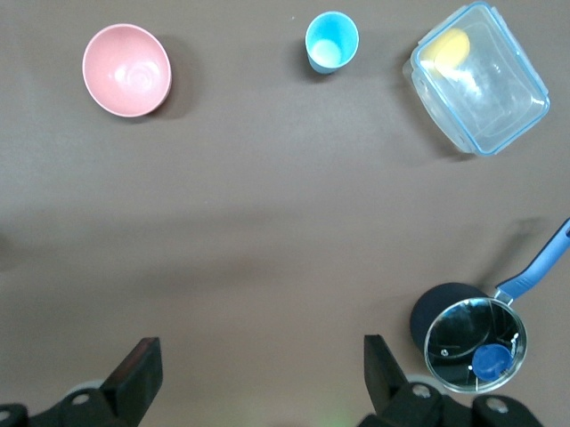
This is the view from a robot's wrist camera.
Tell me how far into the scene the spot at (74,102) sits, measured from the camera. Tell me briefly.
Depth: 57.9 cm.

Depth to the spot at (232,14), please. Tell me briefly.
Its depth is about 55.7 cm.

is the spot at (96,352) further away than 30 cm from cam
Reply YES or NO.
YES

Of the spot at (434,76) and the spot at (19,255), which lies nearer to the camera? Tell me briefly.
The spot at (434,76) sits closer.

